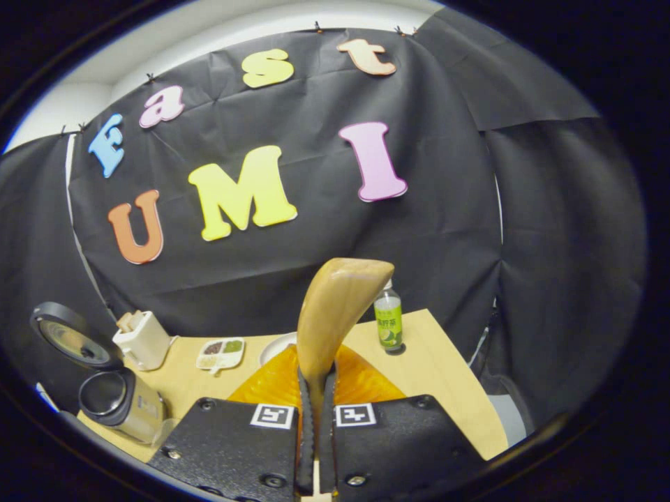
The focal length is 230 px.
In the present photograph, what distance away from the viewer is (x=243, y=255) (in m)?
0.716

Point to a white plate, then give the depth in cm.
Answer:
[276,346], 55.6 cm

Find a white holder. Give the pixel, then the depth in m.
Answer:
(144, 340), 0.444 m

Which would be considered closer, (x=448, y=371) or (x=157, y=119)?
(x=448, y=371)

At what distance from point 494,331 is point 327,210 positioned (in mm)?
948

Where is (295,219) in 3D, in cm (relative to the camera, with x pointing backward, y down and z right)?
(-70.8, -11.7, -12.6)

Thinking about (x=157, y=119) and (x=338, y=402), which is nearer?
(x=338, y=402)

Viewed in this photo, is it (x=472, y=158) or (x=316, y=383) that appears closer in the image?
(x=316, y=383)

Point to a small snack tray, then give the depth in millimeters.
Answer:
[220, 346], 574 millimeters

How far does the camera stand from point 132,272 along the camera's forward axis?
638 millimetres

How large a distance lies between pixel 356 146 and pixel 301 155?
0.181 metres

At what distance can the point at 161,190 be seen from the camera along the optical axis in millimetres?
621

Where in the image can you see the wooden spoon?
(333, 314)

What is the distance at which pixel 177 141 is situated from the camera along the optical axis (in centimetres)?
58.8

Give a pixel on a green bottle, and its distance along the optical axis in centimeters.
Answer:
(388,317), 46.2 centimeters

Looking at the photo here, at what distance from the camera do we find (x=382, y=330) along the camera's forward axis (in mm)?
482

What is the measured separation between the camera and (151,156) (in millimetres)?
571

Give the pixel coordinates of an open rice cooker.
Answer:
(121, 404)

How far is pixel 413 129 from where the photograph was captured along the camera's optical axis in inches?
24.95

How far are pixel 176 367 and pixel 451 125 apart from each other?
1329mm

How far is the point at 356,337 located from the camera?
0.566 metres

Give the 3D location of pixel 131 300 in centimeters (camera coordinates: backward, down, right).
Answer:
(-65.0, 24.7, -88.6)

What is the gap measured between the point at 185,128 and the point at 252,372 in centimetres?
96.7
